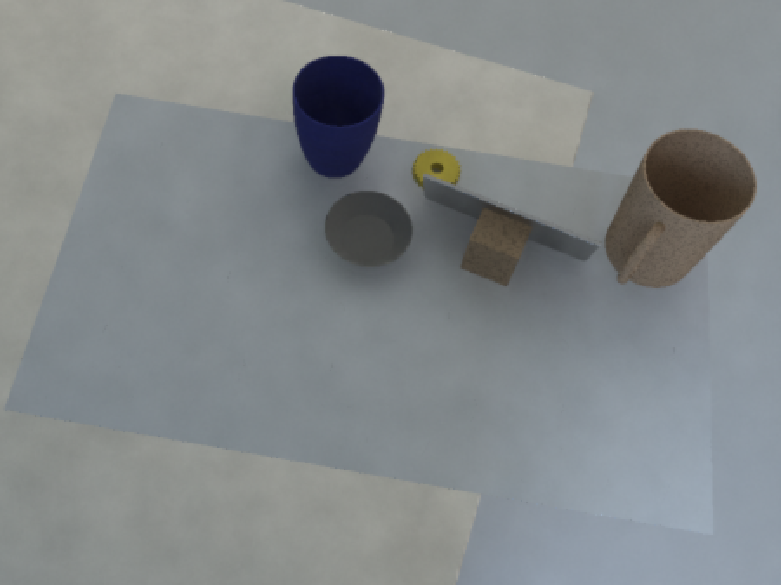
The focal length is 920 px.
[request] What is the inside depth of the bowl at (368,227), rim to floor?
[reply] 19mm
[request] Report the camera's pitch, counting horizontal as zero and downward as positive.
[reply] 63°
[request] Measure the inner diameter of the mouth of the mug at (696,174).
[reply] 94mm
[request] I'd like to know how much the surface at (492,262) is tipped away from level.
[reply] 90°
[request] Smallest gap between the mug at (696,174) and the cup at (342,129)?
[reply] 236mm
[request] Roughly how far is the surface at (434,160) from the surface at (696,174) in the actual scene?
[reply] 249mm
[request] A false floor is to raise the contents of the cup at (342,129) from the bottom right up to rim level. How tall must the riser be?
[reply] 100mm
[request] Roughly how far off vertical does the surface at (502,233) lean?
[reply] 90°
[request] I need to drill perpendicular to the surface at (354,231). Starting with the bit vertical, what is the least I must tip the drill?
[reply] 1°
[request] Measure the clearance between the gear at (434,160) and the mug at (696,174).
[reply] 155mm
